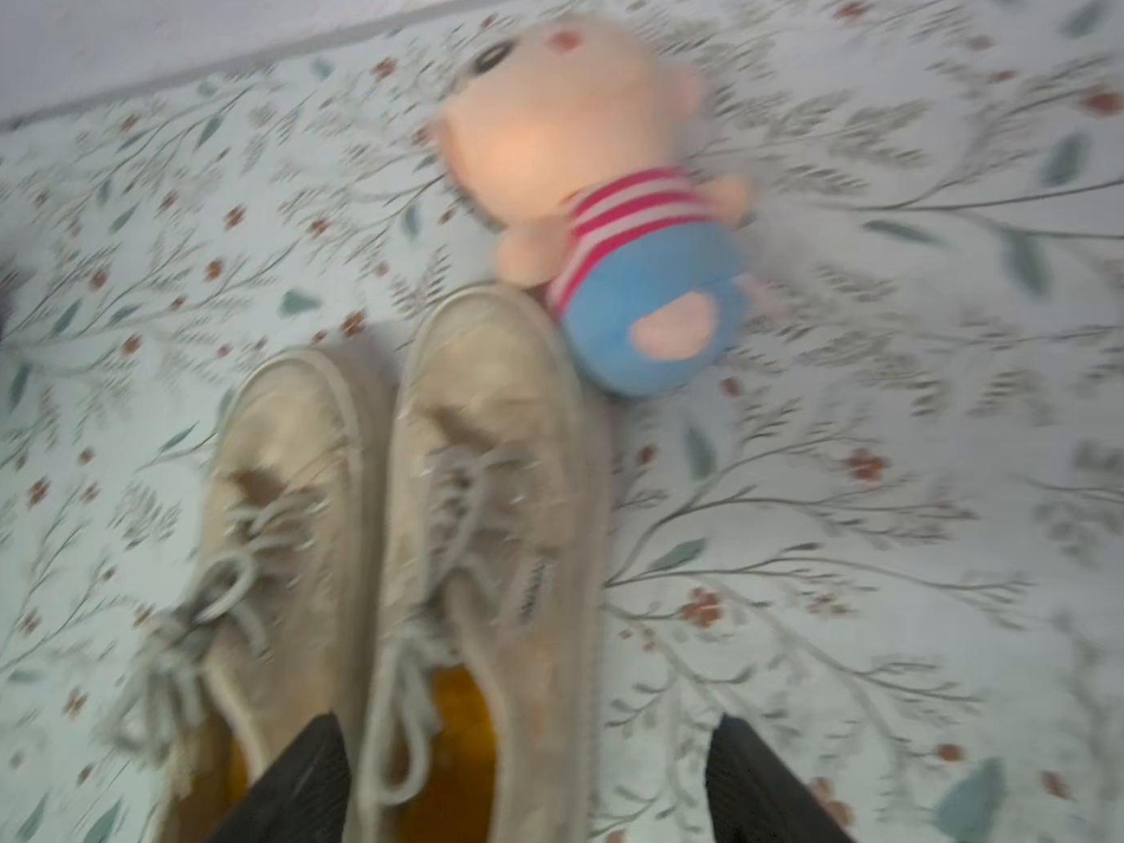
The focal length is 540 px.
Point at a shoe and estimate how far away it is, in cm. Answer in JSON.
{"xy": [477, 747], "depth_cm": 18.3}
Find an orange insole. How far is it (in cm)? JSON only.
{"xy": [445, 821], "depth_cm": 18.2}
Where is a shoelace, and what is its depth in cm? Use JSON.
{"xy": [461, 490], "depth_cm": 21.4}
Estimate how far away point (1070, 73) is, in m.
0.266
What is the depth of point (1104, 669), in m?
0.196
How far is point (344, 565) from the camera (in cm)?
23.5
